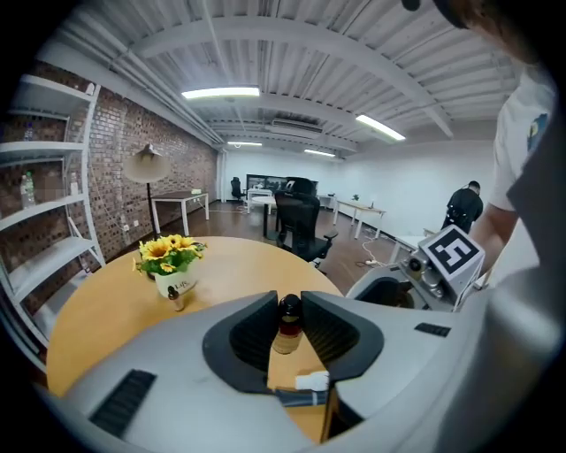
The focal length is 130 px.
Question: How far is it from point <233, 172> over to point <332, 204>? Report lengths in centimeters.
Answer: 464.8 cm.

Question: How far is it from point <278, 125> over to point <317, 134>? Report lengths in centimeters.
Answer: 121.1 cm.

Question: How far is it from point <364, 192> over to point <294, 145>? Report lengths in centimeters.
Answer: 332.3 cm.

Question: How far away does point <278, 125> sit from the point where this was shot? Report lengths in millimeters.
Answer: 3172 mm.

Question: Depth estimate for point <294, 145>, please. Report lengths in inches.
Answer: 197.7 in.

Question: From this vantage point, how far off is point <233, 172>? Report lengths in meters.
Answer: 5.353 m.

